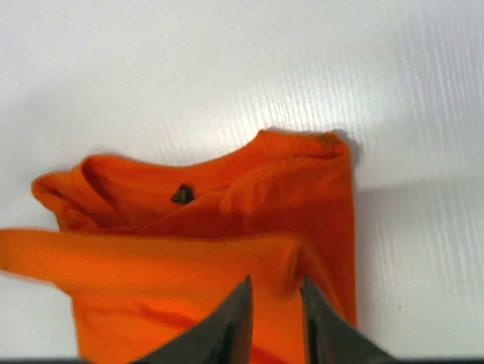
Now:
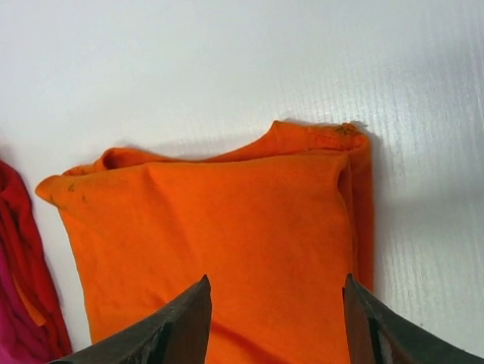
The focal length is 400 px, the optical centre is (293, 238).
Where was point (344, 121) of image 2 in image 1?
[326, 129]
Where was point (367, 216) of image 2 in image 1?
[350, 214]
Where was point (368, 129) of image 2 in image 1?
[349, 137]
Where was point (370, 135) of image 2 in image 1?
[351, 143]
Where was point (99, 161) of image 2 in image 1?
[77, 168]
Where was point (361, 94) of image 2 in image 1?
[341, 105]
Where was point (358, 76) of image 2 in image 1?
[337, 89]
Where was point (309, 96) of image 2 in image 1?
[292, 106]
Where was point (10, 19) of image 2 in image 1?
out of view
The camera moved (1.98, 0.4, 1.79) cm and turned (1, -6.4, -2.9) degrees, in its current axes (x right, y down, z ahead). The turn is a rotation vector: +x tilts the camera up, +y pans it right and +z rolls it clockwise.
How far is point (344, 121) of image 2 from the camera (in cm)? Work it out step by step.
Match in image 1: (326, 129)
Lens distortion: small
Without the rotation = (326, 129) rotated by (-1, 6.4, 2.9) degrees = (377, 138)
Parallax in x = 377 - 344 = 33 px
Pixels from centre = 377 - 293 = 84 px
Depth = (focal length * move right - pixels from centre * move ahead) / parallax = (400 * 1.98 - 84 * 1.79) / 33 = (792 - 150.36) / 33 = 641.64 / 33 = 19.4 cm
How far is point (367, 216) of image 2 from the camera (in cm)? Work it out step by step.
Match in image 1: (350, 214)
Lens distortion: small
Without the rotation = (350, 214) rotated by (-1, 6.4, 2.9) degrees = (397, 225)
Parallax in x = 397 - 367 = 30 px
Pixels from centre = 397 - 293 = 104 px
Depth = (focal length * move right - pixels from centre * move ahead) / parallax = (400 * 1.98 - 104 * 1.79) / 30 = (792 - 186.16) / 30 = 605.84 / 30 = 20.2 cm
